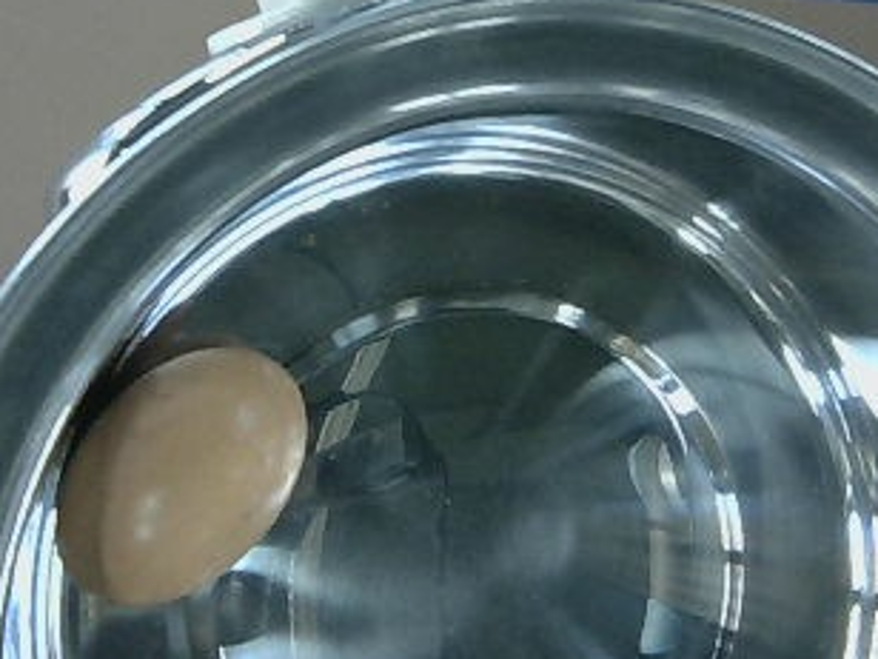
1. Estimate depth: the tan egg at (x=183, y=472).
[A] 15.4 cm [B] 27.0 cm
[B]
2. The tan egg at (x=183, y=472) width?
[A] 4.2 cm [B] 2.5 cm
[A]
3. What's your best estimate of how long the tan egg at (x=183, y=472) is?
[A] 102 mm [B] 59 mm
[B]
